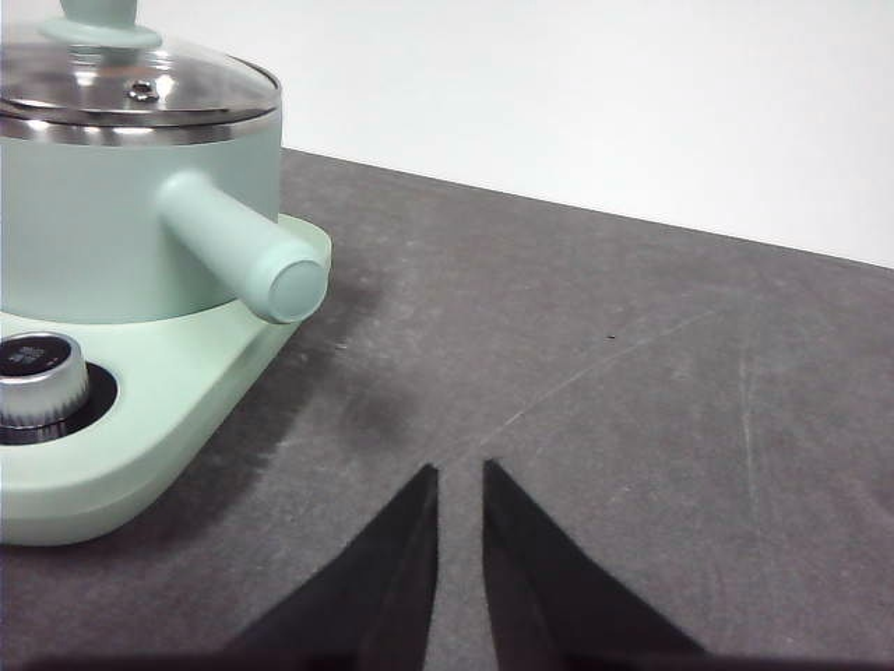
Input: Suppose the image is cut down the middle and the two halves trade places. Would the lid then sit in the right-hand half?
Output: yes
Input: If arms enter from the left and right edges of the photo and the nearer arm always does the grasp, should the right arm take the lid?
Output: no
